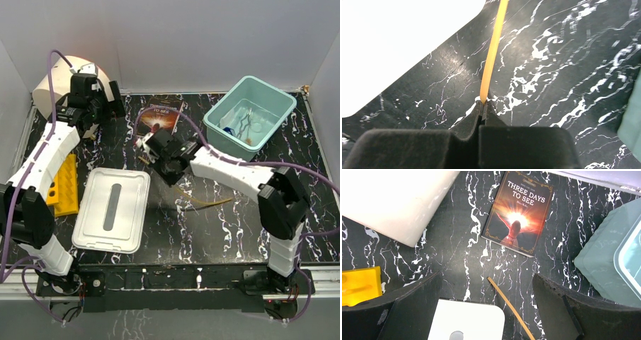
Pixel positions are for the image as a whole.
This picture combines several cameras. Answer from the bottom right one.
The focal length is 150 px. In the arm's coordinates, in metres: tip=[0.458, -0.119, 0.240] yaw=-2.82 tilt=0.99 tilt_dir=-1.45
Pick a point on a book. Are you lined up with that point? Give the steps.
Book: at (518, 211)
Where the gripper would land, going straight down: (460, 272)
Error right in the picture ≈ 0.145 m
Error up in the picture ≈ 0.156 m
Picture right, in the arm's axes = (cos(yaw), sin(yaw)) = (cos(-2.82), sin(-2.82)) = (-0.949, -0.316)
Picture up, in the arm's axes = (-sin(yaw), cos(yaw)) = (0.316, -0.949)
Move = error right · picture right + error up · picture up = 0.145 · (-0.949, -0.316) + 0.156 · (0.316, -0.949) = (-0.088, -0.194) m
New position = tip + move = (0.458, -0.119) + (-0.088, -0.194) = (0.370, -0.313) m
Distance to move = √((-0.088)² + (-0.194)²) = 0.213 m
Lined up (within 0.02 m)? 0.213 ≥ 0.02, so no
